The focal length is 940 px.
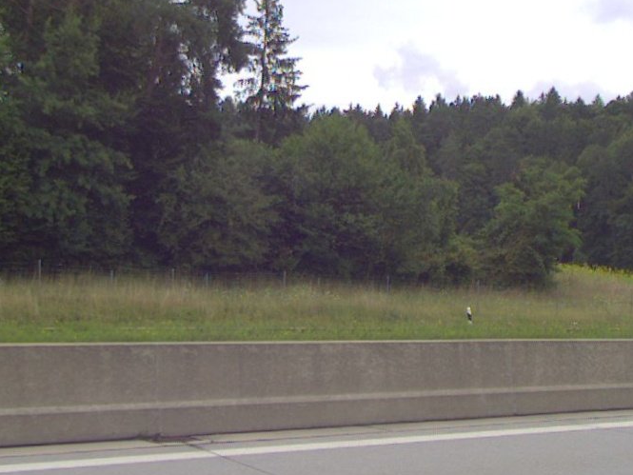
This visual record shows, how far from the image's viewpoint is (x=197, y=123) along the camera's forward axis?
163 feet

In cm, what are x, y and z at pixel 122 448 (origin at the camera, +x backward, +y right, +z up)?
(-855, -181, -188)

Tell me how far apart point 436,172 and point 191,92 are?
14.1 metres

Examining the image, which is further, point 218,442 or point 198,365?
point 198,365

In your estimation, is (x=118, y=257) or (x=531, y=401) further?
(x=118, y=257)

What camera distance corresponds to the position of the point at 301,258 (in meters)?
50.5

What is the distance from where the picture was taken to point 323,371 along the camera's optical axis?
11042 millimetres

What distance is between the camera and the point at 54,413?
30.4 ft

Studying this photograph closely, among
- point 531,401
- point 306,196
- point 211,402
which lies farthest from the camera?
point 306,196

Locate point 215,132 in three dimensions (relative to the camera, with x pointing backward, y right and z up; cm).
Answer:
(-5003, -542, 532)

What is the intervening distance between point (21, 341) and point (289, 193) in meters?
40.7

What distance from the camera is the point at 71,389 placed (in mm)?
9407

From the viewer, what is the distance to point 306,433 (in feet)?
31.6

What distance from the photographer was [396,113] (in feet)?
172

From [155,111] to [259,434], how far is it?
40281 millimetres

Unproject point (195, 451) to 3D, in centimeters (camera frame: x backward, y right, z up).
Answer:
(-845, -111, -188)

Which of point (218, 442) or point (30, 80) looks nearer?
point (218, 442)

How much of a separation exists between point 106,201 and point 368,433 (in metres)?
36.0

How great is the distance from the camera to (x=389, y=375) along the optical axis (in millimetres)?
11575

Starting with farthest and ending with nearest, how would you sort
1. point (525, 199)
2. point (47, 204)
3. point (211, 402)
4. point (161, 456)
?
point (525, 199)
point (47, 204)
point (211, 402)
point (161, 456)

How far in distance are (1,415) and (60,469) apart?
157 centimetres

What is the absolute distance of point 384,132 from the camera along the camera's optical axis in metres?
52.2

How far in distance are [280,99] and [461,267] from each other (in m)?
26.3
